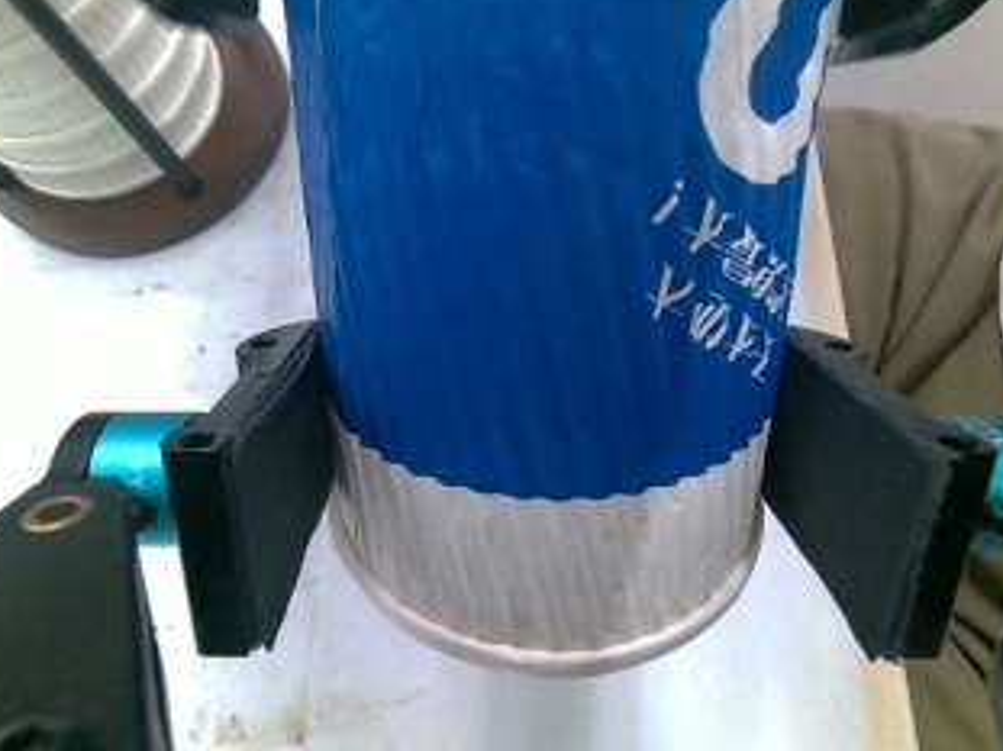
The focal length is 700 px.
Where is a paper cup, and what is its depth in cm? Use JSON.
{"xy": [553, 124], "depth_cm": 6.3}
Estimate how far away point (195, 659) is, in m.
0.182
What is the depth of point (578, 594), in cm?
8.4
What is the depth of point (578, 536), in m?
0.082
